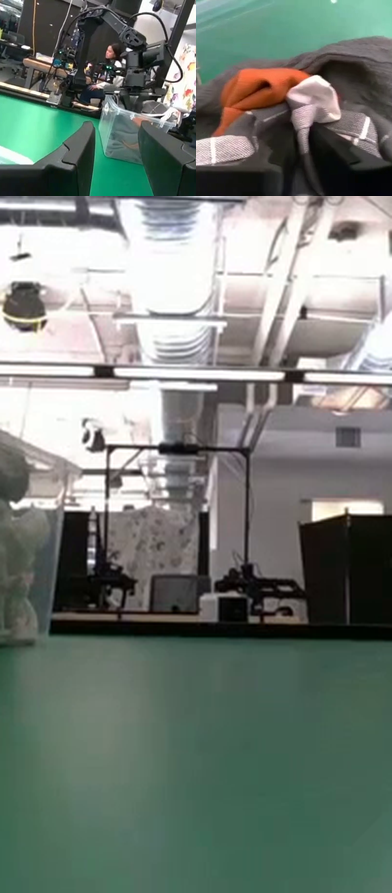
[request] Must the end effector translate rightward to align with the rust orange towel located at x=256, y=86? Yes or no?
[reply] no
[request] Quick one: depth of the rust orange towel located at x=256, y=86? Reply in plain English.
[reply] Looking through the camera, the rust orange towel located at x=256, y=86 is about 9.7cm away.
